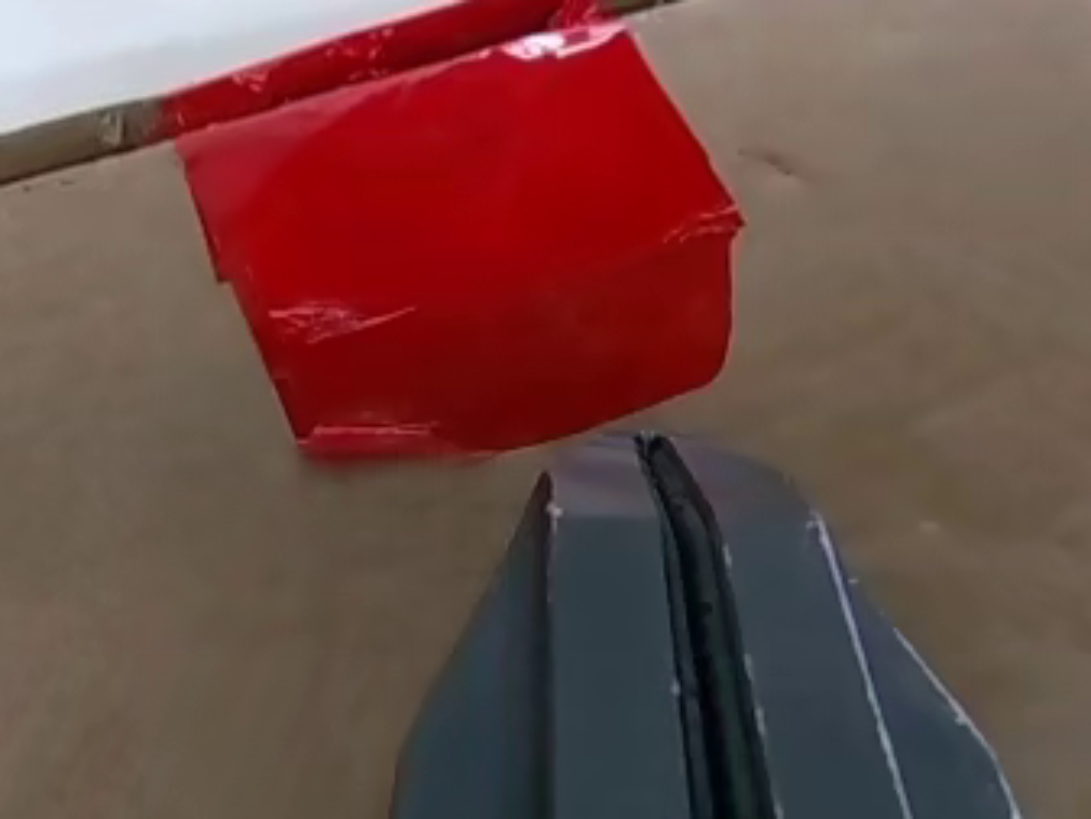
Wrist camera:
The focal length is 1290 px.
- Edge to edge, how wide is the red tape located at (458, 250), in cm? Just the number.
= 4.5
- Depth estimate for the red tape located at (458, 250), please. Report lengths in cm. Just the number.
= 11.2
